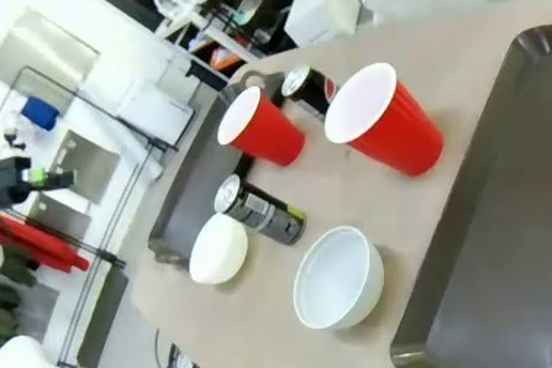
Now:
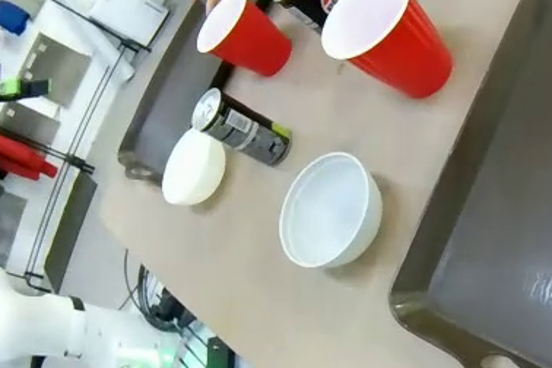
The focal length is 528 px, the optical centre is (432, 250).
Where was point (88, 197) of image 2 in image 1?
[120, 291]
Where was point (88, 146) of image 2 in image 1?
[119, 242]
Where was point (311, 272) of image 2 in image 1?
[322, 335]
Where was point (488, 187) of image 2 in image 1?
[475, 248]
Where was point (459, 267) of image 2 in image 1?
[452, 321]
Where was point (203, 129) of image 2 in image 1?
[225, 211]
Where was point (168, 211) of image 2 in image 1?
[195, 291]
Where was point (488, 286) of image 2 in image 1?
[478, 335]
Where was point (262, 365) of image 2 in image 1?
out of view
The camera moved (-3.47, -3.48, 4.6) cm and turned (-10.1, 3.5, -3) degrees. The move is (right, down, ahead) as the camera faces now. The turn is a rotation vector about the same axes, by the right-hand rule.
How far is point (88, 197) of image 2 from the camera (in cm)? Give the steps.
In image 1: (120, 291)
Lens distortion: too large to triangulate
Depth by eye ≈ 397.1 cm
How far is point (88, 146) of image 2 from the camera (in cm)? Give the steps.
In image 1: (119, 242)
Lens distortion: too large to triangulate
Depth by eye ≈ 386.8 cm
